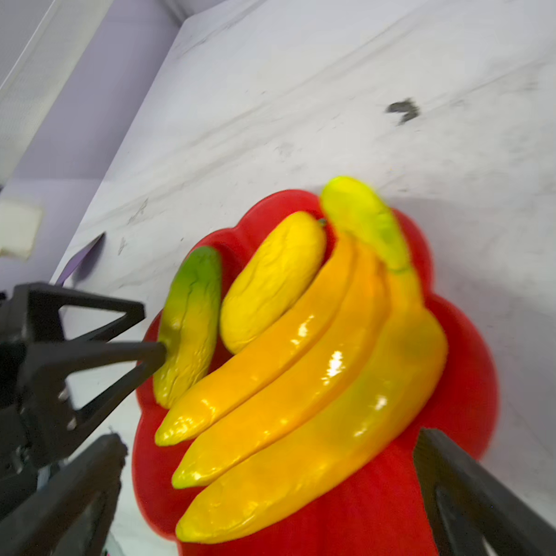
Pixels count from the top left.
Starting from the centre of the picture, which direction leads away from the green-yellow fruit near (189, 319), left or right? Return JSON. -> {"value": "right"}
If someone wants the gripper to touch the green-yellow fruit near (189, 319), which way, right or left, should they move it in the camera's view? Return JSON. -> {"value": "left"}
